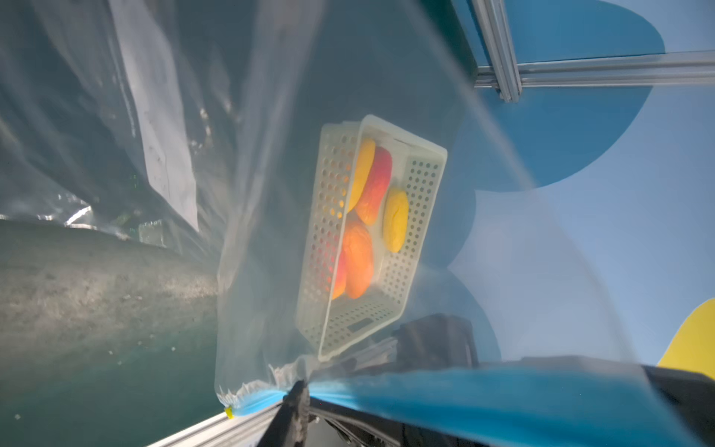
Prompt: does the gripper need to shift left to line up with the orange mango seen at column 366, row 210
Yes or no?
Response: no

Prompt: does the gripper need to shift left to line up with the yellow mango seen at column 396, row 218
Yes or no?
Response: no

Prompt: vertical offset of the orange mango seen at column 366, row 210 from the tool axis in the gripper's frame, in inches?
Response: You'd move 2.0 inches down.

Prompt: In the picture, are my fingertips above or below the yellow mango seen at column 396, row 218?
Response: The fingertips appear below the yellow mango seen at column 396, row 218 in the picture.

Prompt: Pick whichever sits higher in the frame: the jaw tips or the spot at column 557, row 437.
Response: In the frame, the jaw tips appear higher than the spot at column 557, row 437.

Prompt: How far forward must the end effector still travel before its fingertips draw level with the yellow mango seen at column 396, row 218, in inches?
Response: Still 14.1 inches.

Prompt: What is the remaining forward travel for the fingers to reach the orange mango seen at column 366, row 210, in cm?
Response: About 31.4 centimeters, forward only.

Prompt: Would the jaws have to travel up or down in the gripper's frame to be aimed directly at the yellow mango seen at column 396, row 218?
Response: You'd move down.

